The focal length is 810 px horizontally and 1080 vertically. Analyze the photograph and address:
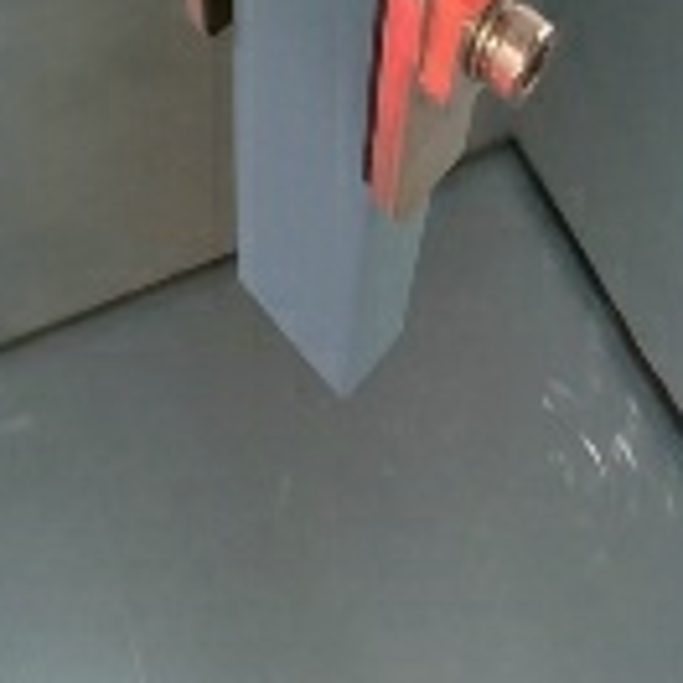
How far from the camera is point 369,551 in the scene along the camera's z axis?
1.132 feet

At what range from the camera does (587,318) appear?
40.5 centimetres

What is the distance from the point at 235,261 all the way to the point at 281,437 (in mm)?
73

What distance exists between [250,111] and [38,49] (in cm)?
21.0

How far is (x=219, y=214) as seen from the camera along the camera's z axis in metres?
0.378

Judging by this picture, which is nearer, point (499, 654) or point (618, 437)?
point (499, 654)

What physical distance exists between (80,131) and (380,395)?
0.528 ft

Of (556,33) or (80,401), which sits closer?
(80,401)

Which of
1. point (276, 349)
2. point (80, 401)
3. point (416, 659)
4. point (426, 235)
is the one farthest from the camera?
point (426, 235)

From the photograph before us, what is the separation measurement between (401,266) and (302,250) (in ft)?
0.071

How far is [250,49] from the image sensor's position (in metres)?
0.149

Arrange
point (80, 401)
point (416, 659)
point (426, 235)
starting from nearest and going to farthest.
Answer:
point (416, 659) → point (80, 401) → point (426, 235)

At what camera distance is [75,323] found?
367 mm

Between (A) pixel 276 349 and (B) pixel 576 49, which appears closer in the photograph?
(A) pixel 276 349

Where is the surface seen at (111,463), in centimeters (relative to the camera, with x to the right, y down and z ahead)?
(-9.8, 3.9, 34.4)

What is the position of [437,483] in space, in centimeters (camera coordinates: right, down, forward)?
(4.1, 4.5, 36.0)

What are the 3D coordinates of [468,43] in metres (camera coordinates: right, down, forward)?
(0.018, -0.031, 0.112)

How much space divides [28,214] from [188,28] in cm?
9.5

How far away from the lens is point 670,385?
382 millimetres

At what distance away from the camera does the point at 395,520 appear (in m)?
0.351

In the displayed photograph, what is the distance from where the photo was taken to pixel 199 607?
12.83 inches

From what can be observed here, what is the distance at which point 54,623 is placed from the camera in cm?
31.6

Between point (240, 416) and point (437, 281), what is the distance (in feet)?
0.366
